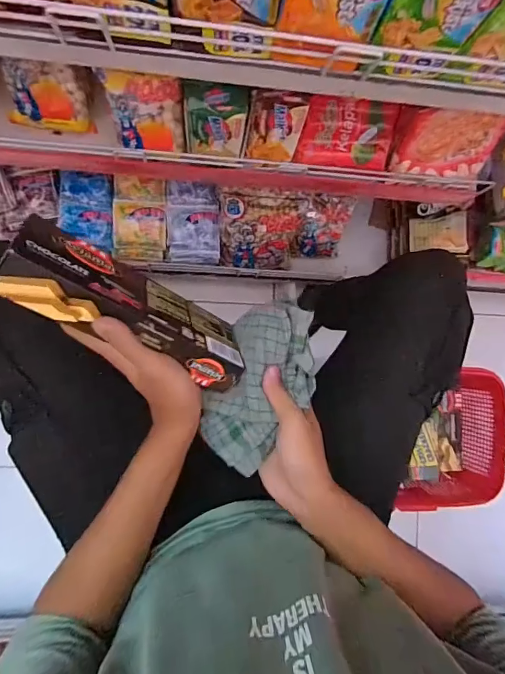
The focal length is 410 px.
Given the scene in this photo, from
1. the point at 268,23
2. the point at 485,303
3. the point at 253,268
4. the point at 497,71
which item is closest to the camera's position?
the point at 268,23

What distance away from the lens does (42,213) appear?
0.750 metres

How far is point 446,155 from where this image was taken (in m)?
0.597

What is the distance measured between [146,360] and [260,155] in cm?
38.1

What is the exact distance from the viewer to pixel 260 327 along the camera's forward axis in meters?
0.387

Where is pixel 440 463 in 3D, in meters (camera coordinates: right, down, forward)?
(0.439, 0.294, 0.957)

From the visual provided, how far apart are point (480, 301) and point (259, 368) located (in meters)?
1.164

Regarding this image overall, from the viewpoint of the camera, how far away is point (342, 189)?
2.612 feet

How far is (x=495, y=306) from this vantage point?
4.170ft

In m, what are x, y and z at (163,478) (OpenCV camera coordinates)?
(-0.080, 0.126, 0.367)

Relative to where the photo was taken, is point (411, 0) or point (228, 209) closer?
point (411, 0)

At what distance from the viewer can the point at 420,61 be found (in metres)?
0.371

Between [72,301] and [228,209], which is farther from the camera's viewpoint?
[228,209]

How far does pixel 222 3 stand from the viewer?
1.044 feet

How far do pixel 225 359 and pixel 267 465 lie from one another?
0.343 feet

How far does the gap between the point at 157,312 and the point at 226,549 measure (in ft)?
0.699

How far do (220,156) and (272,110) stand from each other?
104mm

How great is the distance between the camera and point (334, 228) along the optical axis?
0.838 metres

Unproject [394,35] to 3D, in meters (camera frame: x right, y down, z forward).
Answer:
(0.119, -0.252, 0.345)

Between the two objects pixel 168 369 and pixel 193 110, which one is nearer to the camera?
pixel 168 369

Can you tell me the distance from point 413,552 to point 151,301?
1.110 feet

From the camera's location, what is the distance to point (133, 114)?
1.700ft

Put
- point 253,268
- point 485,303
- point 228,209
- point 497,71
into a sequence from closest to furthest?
point 497,71 < point 228,209 < point 253,268 < point 485,303
